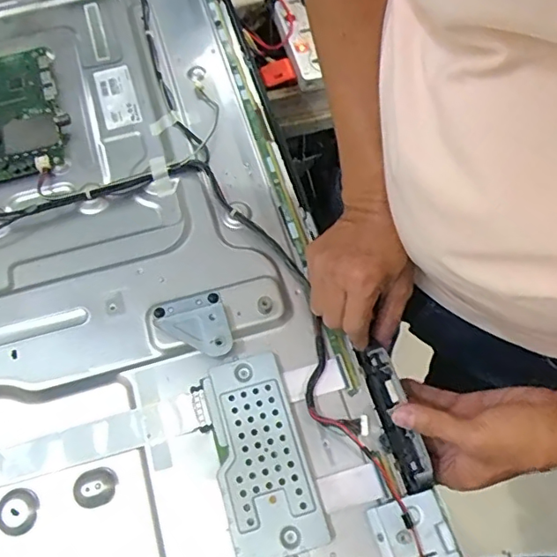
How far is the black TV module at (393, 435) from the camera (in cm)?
42.0
